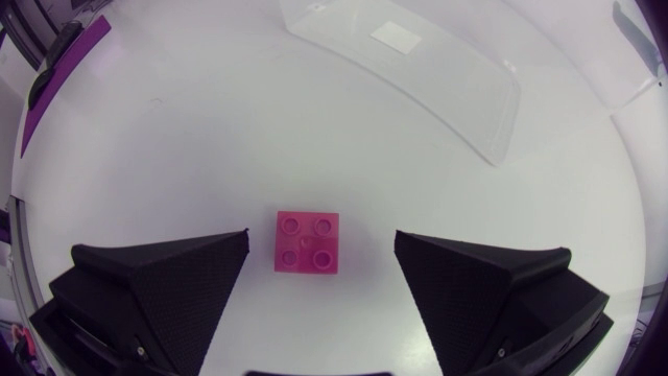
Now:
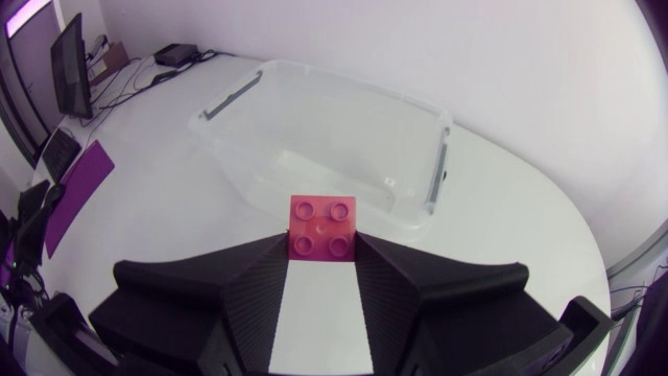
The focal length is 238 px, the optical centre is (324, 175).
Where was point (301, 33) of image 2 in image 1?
out of view
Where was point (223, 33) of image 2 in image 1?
out of view
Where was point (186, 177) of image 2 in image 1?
[196, 13]
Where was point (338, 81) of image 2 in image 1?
out of view
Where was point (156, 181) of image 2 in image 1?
[153, 26]
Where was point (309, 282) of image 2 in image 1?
[403, 183]
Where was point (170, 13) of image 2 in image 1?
out of view
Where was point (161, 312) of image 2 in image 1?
on the gripper
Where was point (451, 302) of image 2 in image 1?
on the gripper
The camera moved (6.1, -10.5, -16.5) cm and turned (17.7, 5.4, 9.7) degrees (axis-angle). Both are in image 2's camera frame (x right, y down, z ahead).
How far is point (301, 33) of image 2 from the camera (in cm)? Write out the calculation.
Match in image 1: out of view, so can't triangulate
Estimated depth ≈ 57.4 cm
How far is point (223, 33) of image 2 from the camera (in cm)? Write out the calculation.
Match in image 1: out of view, so can't triangulate
Estimated depth ≈ 70.3 cm
